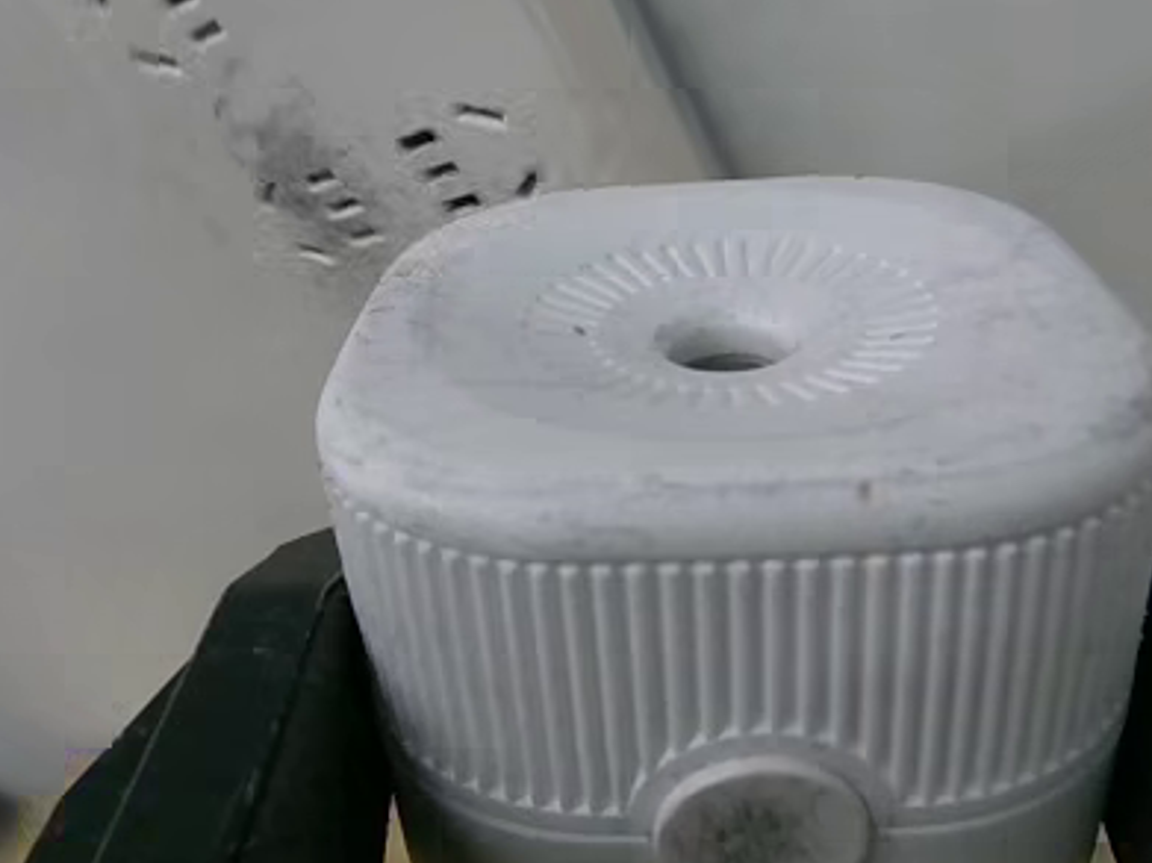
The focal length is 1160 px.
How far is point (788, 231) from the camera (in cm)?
10.2
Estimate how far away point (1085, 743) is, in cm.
7.3
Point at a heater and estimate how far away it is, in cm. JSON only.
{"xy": [738, 569], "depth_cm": 6.2}
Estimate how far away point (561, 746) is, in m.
0.068
